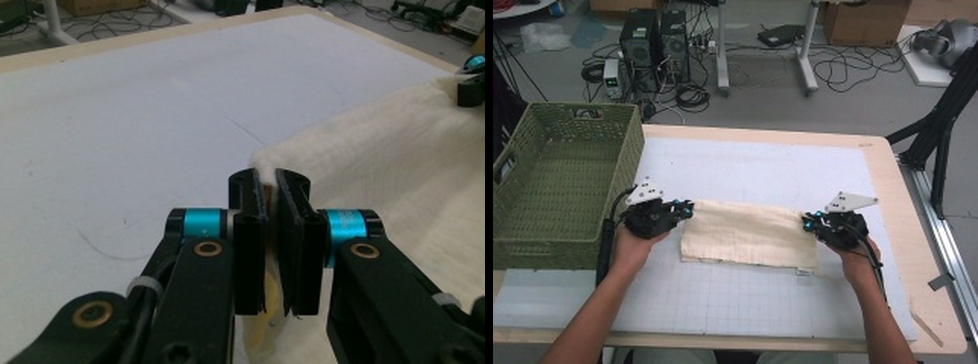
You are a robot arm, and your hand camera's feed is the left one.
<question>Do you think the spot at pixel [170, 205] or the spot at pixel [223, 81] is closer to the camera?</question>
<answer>The spot at pixel [170, 205].</answer>
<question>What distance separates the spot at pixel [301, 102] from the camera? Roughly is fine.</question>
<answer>0.32m.</answer>
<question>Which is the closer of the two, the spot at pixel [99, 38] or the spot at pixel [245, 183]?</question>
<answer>The spot at pixel [245, 183].</answer>
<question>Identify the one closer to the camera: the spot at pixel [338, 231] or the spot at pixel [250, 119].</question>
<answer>The spot at pixel [338, 231].</answer>
